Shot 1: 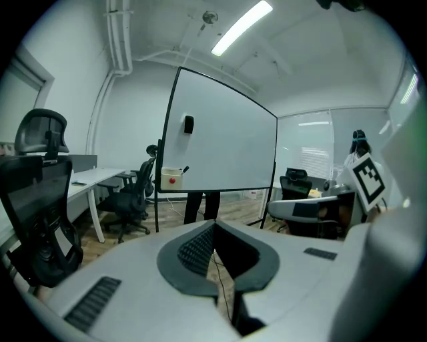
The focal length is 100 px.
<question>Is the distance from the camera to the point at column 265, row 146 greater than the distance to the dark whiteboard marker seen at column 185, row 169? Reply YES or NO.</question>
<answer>YES.</answer>
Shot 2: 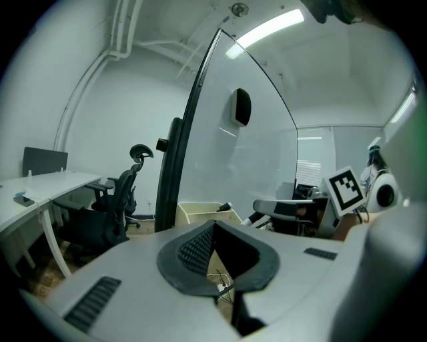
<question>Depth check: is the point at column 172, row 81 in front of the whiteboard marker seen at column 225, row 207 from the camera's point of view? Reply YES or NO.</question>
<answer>NO.</answer>
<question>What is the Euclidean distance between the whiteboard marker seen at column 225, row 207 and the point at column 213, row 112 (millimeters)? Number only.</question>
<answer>237</answer>
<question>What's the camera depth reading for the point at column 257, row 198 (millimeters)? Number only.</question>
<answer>396</answer>
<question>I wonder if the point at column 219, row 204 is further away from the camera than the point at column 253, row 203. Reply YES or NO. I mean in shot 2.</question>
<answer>YES.</answer>
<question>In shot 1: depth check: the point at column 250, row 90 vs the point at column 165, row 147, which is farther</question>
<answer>point at column 250, row 90</answer>
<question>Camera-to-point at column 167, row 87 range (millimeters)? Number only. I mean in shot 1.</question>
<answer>1884</answer>
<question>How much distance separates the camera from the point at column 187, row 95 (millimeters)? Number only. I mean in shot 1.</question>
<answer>575</answer>
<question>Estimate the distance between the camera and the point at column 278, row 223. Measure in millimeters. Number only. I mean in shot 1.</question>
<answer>1769</answer>
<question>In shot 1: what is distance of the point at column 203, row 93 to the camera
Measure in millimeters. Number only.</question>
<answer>623</answer>
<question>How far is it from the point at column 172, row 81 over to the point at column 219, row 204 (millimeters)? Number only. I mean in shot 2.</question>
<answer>2581</answer>
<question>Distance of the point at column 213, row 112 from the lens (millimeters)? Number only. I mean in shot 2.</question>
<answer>235</answer>
